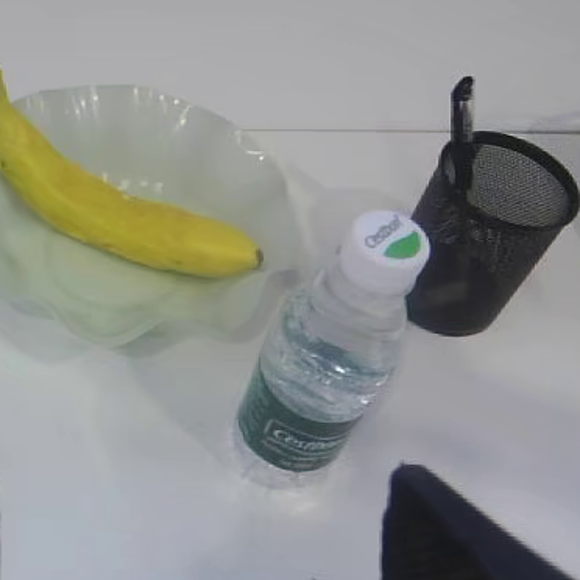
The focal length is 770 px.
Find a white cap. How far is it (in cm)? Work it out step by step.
Pixel: (385, 250)
Endpoints: (363, 288), (404, 215)
Span in the image = √((404 − 363)² + (288 − 215)²) = 84 px
True span ≈ 3.3 cm
Distance from the camera = focal length × true span / span in the image = 770 × 3.3 / 84 = 30.2 cm
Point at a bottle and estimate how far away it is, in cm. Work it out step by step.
Pixel: (329, 351)
Endpoints: (279, 317), (387, 376)
Span in the image = √((387 − 279)² + (376 − 317)²) = 123 px
True span ≈ 5.4 cm
Distance from the camera = focal length × true span / span in the image = 770 × 5.4 / 123 = 33.8 cm
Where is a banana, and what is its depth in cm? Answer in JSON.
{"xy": [153, 234], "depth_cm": 47.9}
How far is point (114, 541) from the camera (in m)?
0.394
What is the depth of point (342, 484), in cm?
43.0
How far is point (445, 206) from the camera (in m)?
0.445
